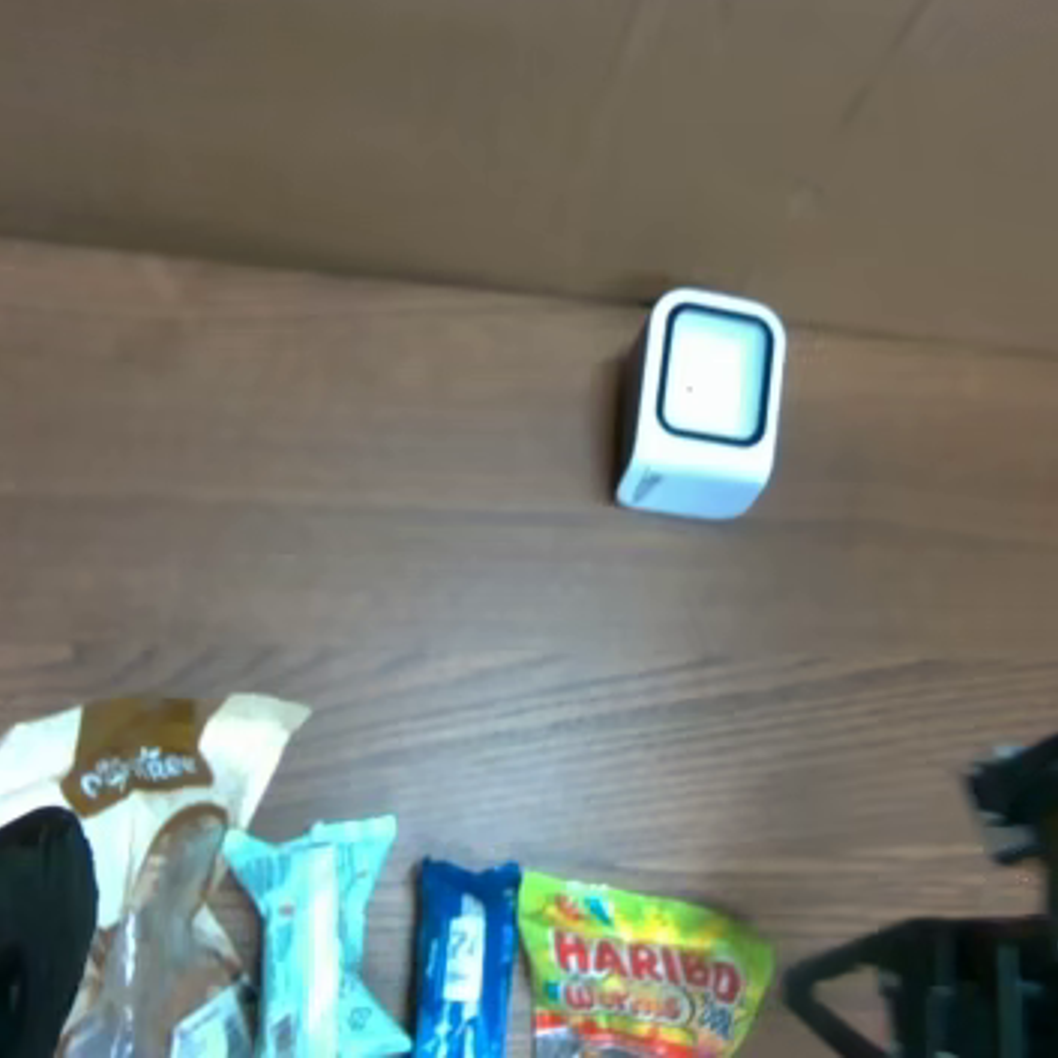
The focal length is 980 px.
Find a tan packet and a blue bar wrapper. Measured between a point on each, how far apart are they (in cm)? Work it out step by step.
Tan packet: pixel (154, 762), depth ≈ 44.8 cm
Blue bar wrapper: pixel (466, 903), depth ≈ 48.4 cm
Difference in the image plane ≈ 16.0 cm
Depth difference = 48.4 − 44.8 = 3.6 cm
Total distance = √(difference in the image plane² + depth difference²) = √(16.0² + 3.6²) = 16.4 cm
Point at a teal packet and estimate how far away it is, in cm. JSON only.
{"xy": [307, 876], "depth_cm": 45.9}
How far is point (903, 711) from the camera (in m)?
0.636
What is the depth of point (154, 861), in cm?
41.9
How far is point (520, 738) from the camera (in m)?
0.559
